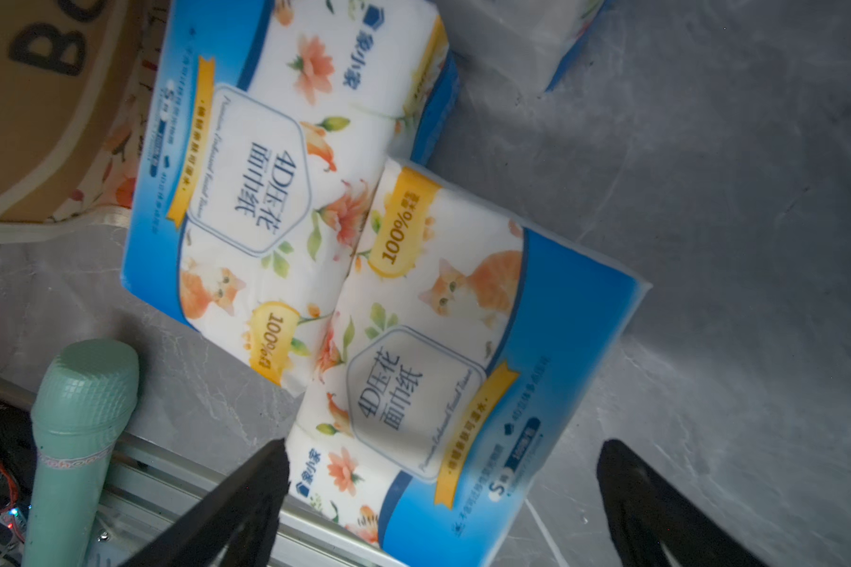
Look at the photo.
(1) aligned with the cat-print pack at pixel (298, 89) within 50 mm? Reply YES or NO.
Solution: NO
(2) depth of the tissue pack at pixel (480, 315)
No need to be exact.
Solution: 98 mm
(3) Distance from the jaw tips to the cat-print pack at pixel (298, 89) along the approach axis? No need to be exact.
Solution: 49 mm
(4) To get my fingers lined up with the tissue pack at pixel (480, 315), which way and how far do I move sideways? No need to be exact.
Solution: 10 mm to the right
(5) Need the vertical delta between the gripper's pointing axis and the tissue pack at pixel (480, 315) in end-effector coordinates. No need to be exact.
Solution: 34 mm up
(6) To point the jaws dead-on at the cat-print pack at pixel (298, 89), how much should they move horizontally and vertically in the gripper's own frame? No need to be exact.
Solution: 47 mm to the left and 93 mm up
